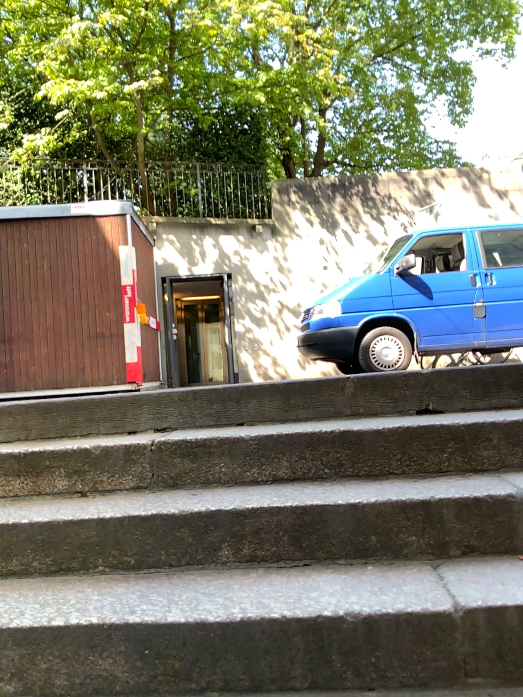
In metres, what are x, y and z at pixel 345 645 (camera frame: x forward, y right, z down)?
(1.26, 0.18, 0.65)

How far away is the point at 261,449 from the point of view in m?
1.92

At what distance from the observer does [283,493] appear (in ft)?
5.65

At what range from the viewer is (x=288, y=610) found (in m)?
1.30

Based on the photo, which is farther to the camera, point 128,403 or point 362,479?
point 128,403

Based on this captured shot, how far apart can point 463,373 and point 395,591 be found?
3.58 feet

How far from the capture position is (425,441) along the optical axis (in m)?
1.87

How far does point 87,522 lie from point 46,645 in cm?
37

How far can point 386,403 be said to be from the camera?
2178mm

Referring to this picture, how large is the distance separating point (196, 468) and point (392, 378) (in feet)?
2.70

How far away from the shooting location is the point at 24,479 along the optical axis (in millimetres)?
1970

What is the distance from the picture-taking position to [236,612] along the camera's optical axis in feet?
4.31

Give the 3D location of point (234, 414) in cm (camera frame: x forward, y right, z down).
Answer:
(225, -11, 26)

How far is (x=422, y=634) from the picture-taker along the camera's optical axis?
4.10 feet

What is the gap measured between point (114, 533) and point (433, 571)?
87cm

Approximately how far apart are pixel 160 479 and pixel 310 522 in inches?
23.1

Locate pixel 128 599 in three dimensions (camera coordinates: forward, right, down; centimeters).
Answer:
(143, -33, 62)

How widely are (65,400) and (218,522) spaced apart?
3.44ft

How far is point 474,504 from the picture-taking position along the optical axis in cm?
156
